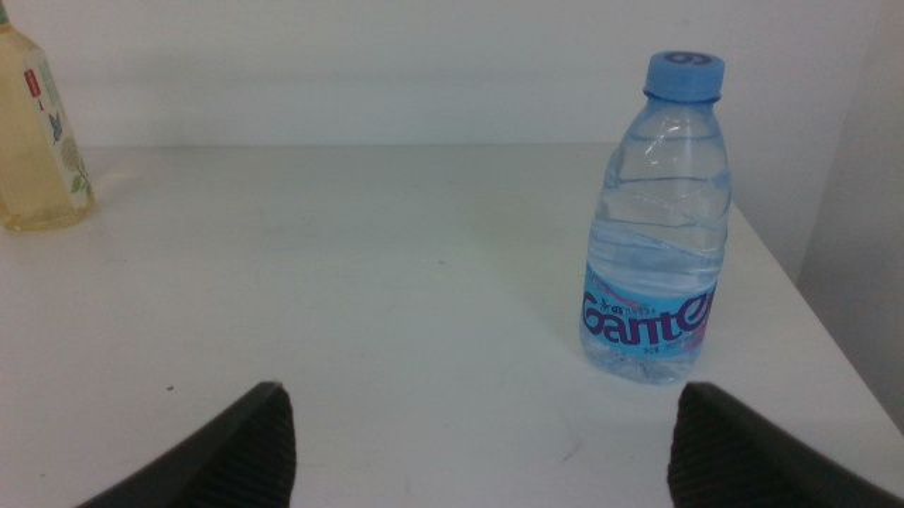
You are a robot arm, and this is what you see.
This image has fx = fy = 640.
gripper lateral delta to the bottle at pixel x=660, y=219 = 8.8 cm right.
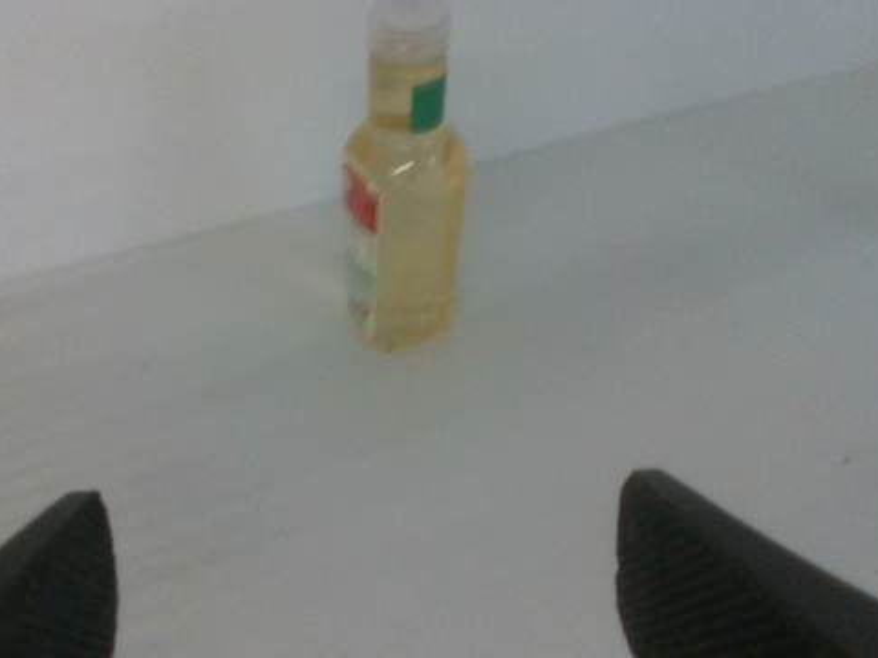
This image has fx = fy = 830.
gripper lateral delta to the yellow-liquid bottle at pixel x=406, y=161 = 2.8 cm right.
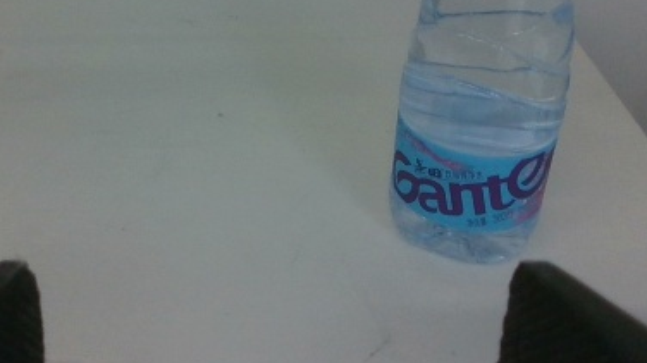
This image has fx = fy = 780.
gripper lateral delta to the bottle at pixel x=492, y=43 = 8.8 cm right.
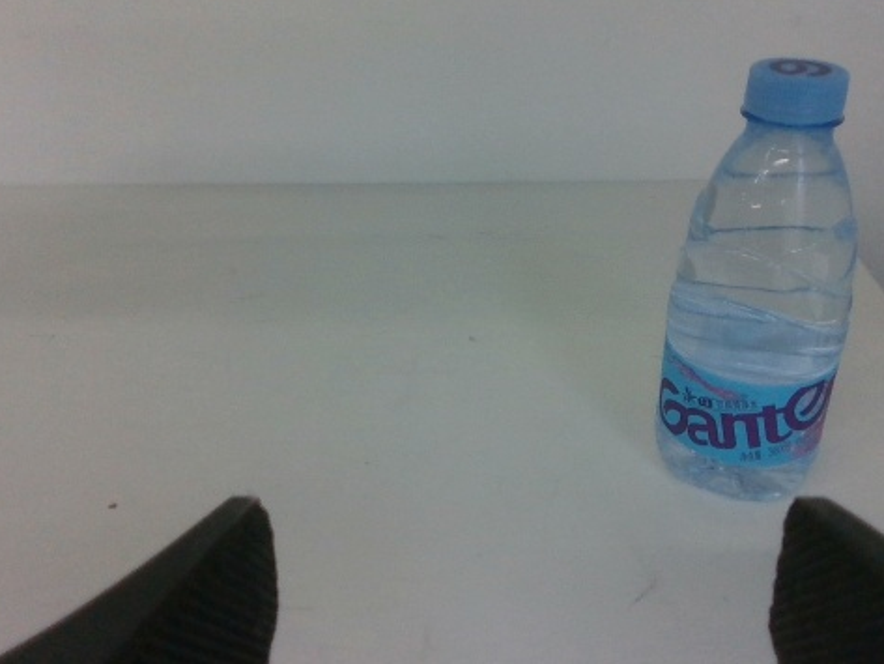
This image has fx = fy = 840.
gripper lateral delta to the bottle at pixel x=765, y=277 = 8.9 cm right.
